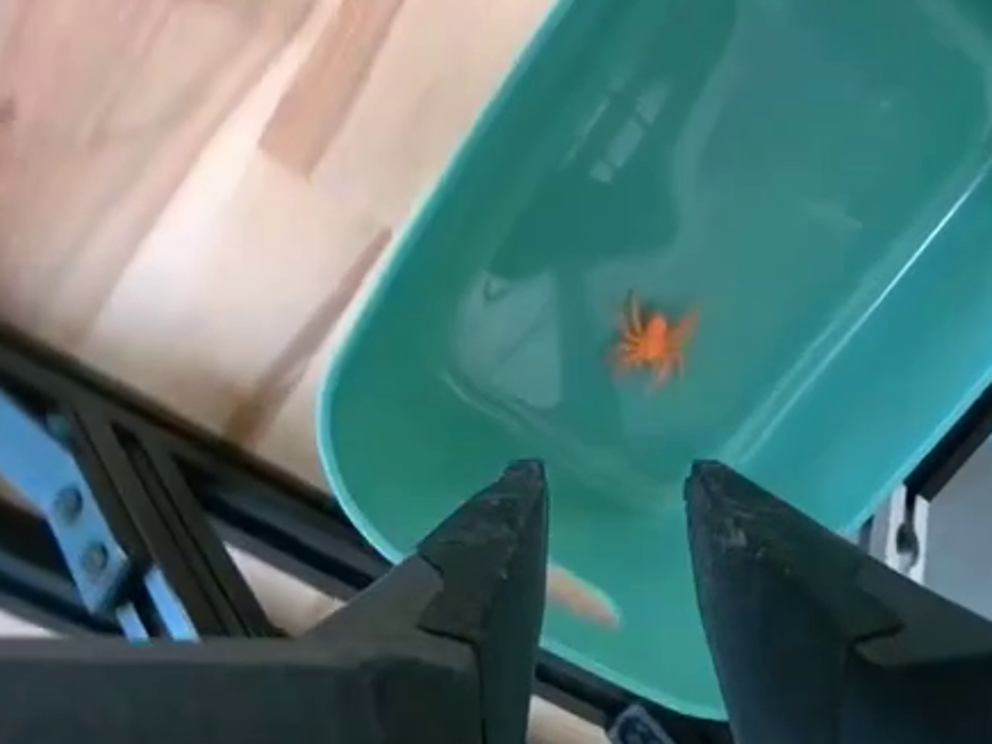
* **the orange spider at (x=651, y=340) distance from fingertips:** 124 mm
